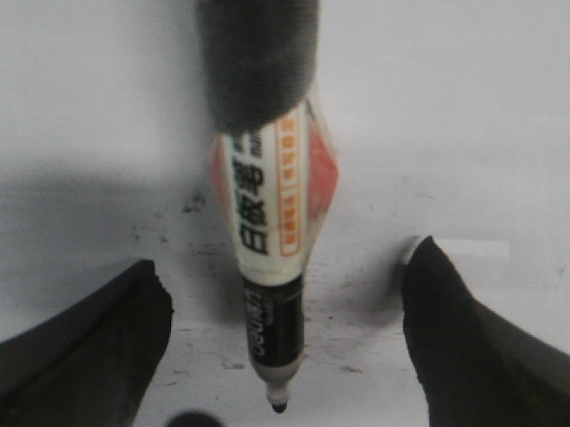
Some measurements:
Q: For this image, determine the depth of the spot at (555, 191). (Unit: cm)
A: 11.0
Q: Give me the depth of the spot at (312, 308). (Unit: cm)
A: 13.6
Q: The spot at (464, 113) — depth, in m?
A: 0.100
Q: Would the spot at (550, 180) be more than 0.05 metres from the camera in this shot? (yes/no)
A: yes
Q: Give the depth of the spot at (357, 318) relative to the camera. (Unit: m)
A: 0.137
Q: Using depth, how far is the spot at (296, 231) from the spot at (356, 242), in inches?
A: 1.4
